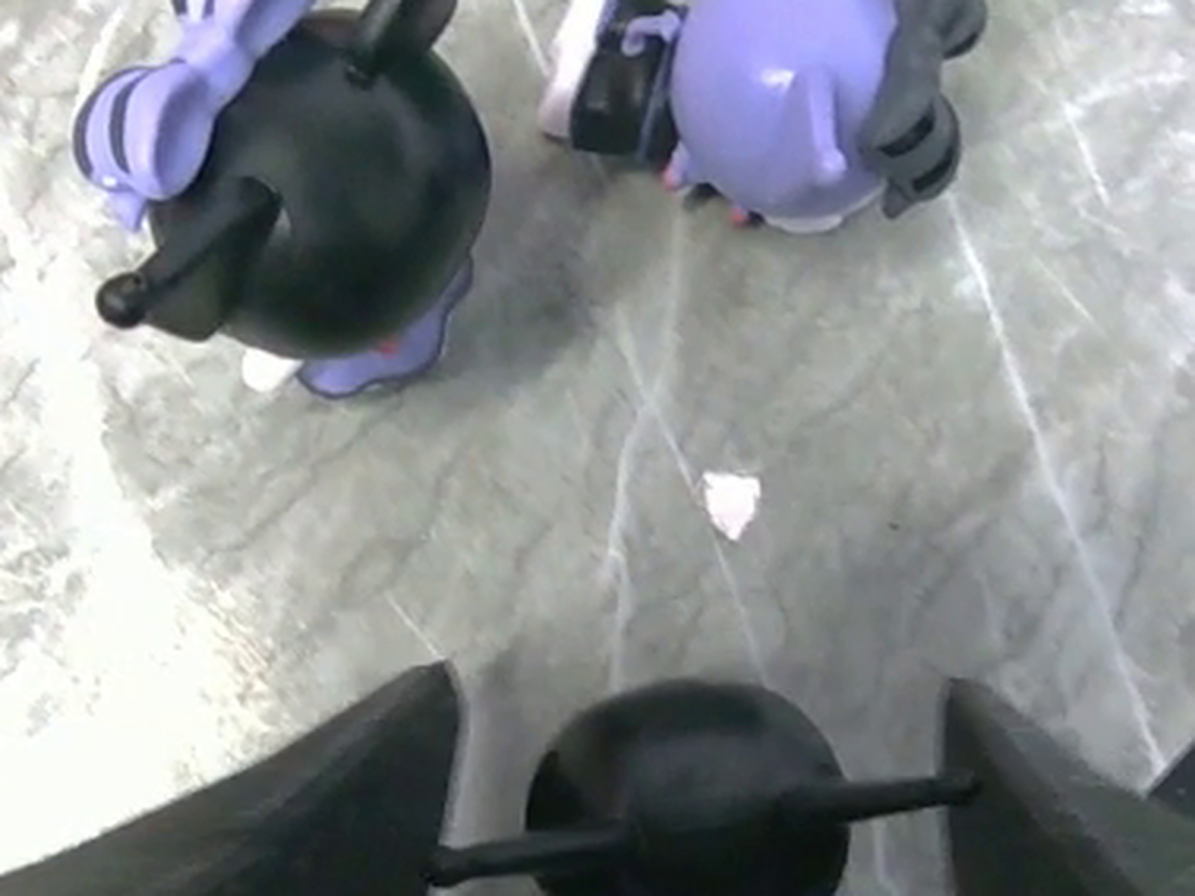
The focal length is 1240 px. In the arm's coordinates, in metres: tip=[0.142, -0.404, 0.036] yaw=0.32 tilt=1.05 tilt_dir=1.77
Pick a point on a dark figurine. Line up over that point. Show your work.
Dark figurine: pixel (301, 156)
Spot straight below the gripper: (694, 703)
Offset right in the image ≈ -0.045 m
Offset up in the image ≈ 0.050 m
Image right, in the arm's axes = (cos(yaw), sin(yaw)) = (cos(0.32), sin(0.32)) = (0.949, 0.315)
Image up, in the arm's axes = (-sin(yaw), cos(yaw)) = (-0.315, 0.949)
Move = offset right * image right + offset up * image up = -0.045 * (0.949, 0.315) + 0.050 * (-0.315, 0.949) = (-0.058, 0.033) m
Target = tip + move = (0.142, -0.404) + (-0.058, 0.033) = (0.084, -0.371) m
Length of the move = sqrt((-0.058)^2 + 0.033^2) = 0.067 m
Lined up to begin with (within 0.02 m)? 0.067 >= 0.02, so no
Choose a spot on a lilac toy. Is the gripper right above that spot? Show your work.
Lilac toy: pixel (786, 93)
Spot straight below the gripper: (694, 703)
Offset right in the image ≈ 0.007 m
Offset up in the image ≈ 0.071 m
Image right, in the arm's axes = (cos(yaw), sin(yaw)) = (cos(0.32), sin(0.32)) = (0.949, 0.315)
Image up, in the arm's axes = (-sin(yaw), cos(yaw)) = (-0.315, 0.949)
Move = offset right * image right + offset up * image up = 0.007 * (0.949, 0.315) + 0.071 * (-0.315, 0.949) = (-0.016, 0.070) m
Target = tip + move = (0.142, -0.404) + (-0.016, 0.070) = (0.126, -0.334) m
Length of the move = sqrt((-0.016)^2 + 0.070^2) = 0.072 m
Lined up (within 0.02 m)? 0.072 >= 0.02, so no
